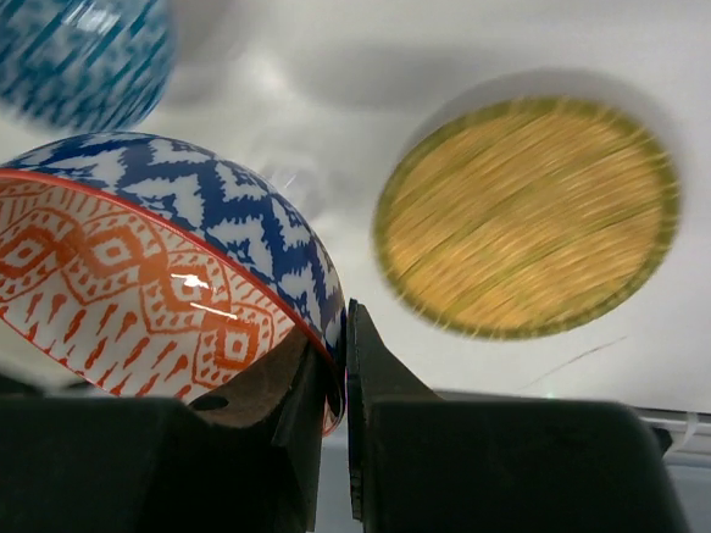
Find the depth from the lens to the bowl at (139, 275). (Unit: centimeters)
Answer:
16.6 cm
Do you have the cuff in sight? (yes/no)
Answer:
no
